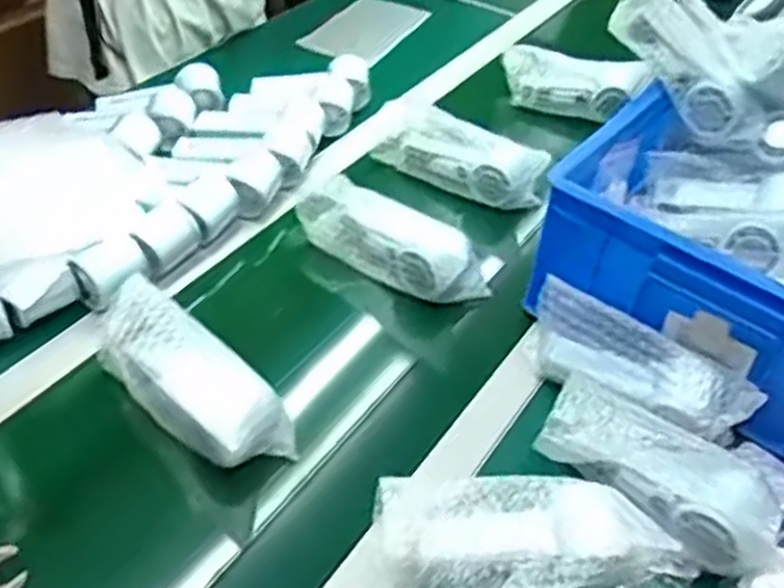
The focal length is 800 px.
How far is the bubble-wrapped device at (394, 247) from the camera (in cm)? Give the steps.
Endpoints: (298, 202), (491, 294)
Actual size: about 22.3 cm
Size in pixels = sqrt((491 - 298)^2 + (294 - 202)^2) = 214 px
Distance = focal length * actual size / size in pixels = 800 * 22.3 / 214 = 83.4 cm
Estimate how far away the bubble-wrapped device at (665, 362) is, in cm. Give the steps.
Endpoints: (539, 292), (757, 409)
Actual size: about 21.7 cm
Size in pixels = sqrt((757 - 539)^2 + (409 - 292)^2) = 247 px
Distance = focal length * actual size / size in pixels = 800 * 21.7 / 247 = 70.3 cm
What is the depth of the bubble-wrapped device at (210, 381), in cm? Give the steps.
Endpoints: (112, 298), (297, 458)
Actual size: about 20.6 cm
Size in pixels = sqrt((297 - 112)^2 + (458 - 298)^2) = 245 px
Distance = focal length * actual size / size in pixels = 800 * 20.6 / 245 = 67.3 cm
